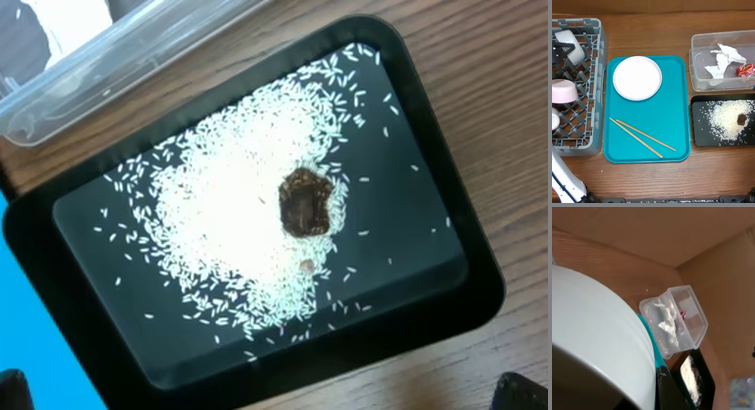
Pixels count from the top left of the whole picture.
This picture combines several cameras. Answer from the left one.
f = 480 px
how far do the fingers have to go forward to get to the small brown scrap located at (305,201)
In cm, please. 21.5 centimetres.
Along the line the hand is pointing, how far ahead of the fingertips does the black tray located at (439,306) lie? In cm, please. 18.9 centimetres.
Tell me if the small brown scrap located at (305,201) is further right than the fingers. Yep.
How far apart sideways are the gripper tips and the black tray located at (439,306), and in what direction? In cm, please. Right 11.6 centimetres.
